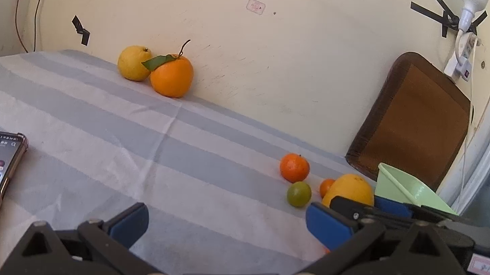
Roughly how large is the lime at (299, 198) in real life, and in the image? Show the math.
Actual span ≈ 2.9 cm
Endpoints: (299, 181), (299, 208)
Span in pixels = 208 - 181 = 27 px
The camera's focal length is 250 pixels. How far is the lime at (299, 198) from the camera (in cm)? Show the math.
Distance = focal length · actual span / span in pixels = 250 · 2.9 / 27 = 26.9 cm
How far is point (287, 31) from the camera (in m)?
0.460
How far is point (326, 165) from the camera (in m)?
0.436
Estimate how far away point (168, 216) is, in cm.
18.9
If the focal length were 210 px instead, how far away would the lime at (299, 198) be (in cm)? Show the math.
Distance = focal length · actual span / span in pixels = 210 · 2.9 / 27 = 22.6 cm
